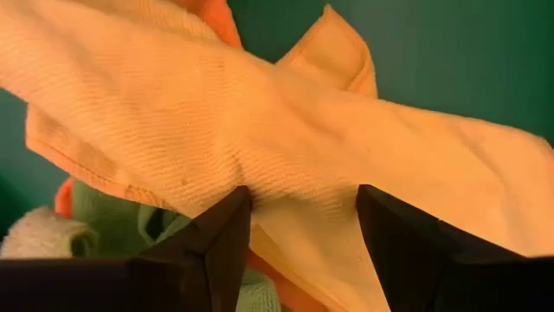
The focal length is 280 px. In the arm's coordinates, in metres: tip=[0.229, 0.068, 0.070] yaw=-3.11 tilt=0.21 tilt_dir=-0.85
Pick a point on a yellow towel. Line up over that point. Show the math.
Yellow towel: pixel (298, 204)
Spot straight below the gripper: (303, 200)
Error right in the image ~ -0.002 m
Error up in the image ~ -0.002 m
Image right, in the arm's axes = (cos(yaw), sin(yaw)) = (cos(-3.11), sin(-3.11)) = (-1.000, -0.032)
Image up, in the arm's axes = (-sin(yaw), cos(yaw)) = (0.032, -1.000)
Move = error right * image right + error up * image up = -0.002 * (-1.000, -0.032) + (-0.002) * (0.032, -1.000) = (0.002, 0.002) m
New position = tip + move = (0.229, 0.068) + (0.002, 0.002) = (0.231, 0.070) m
Distance to move = sqrt(0.002**2 + 0.002**2) = 0.003 m
Lined up to begin with (within 0.02 m)? 0.003 < 0.02, so yes
